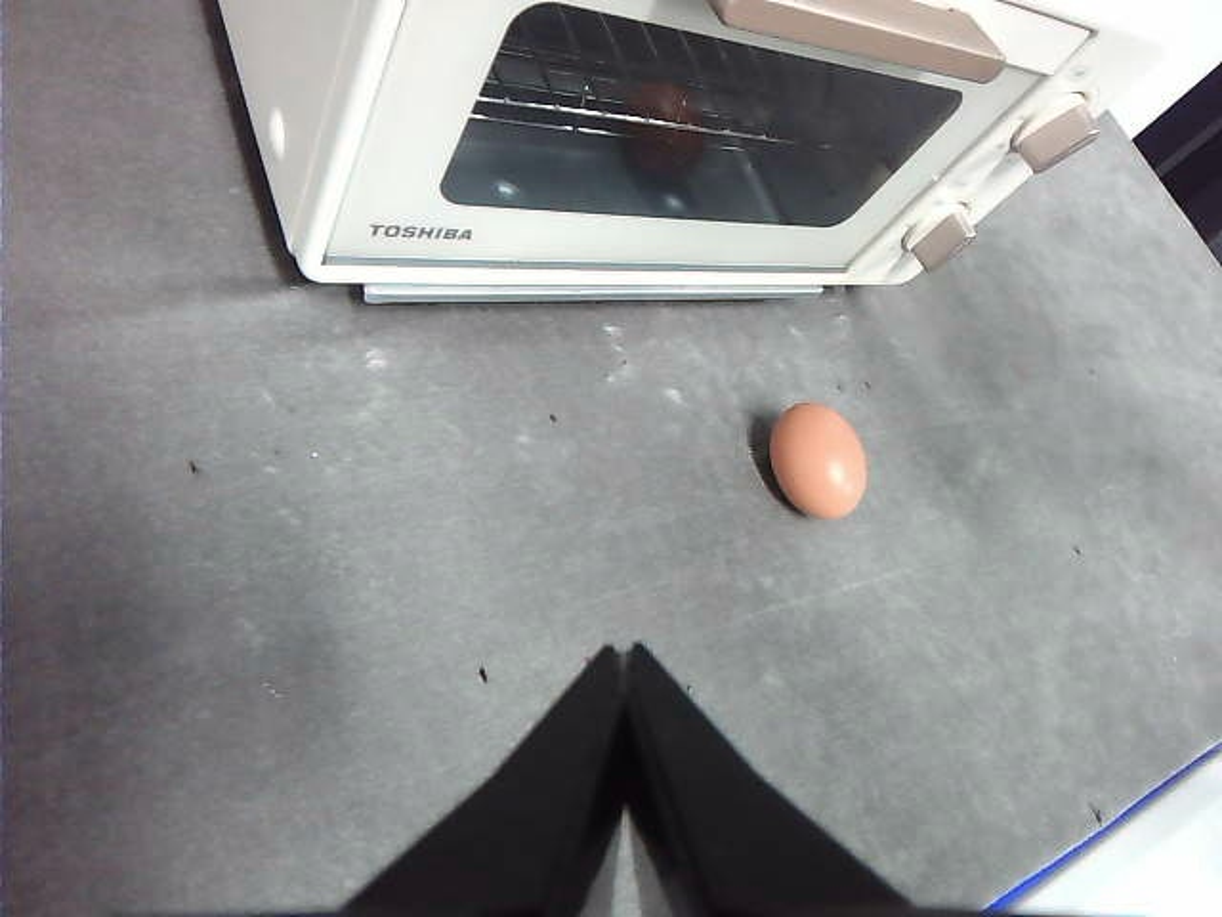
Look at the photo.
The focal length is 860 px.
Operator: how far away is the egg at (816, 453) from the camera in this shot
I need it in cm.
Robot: 41.9 centimeters
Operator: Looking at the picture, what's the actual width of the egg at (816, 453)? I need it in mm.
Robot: 48 millimeters
